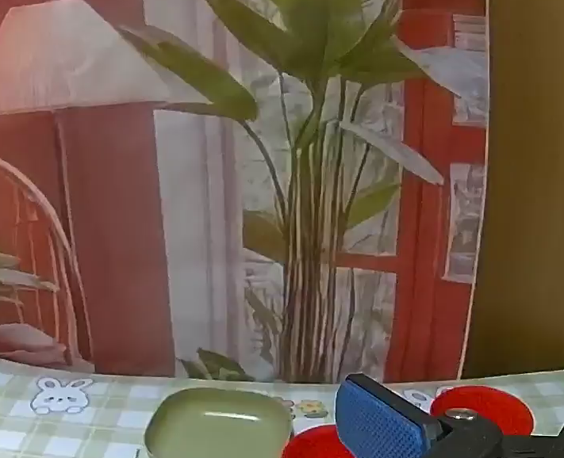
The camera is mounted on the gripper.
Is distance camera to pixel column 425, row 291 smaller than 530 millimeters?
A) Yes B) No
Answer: B
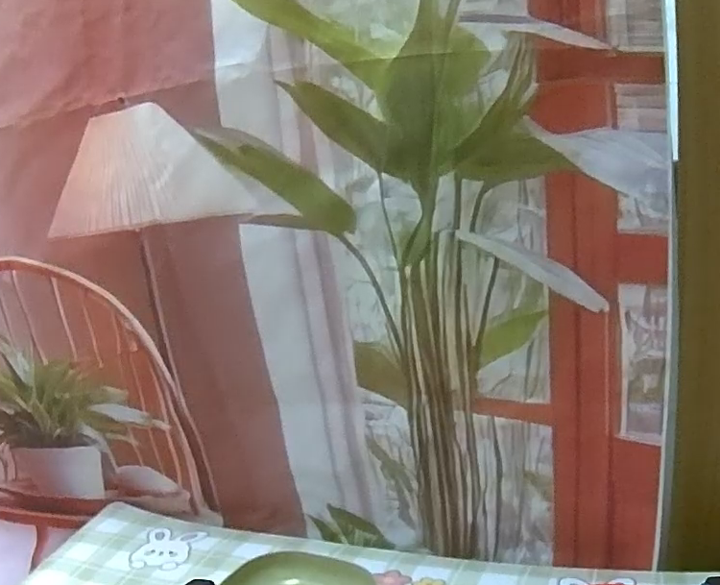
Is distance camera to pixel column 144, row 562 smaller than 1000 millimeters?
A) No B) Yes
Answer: B
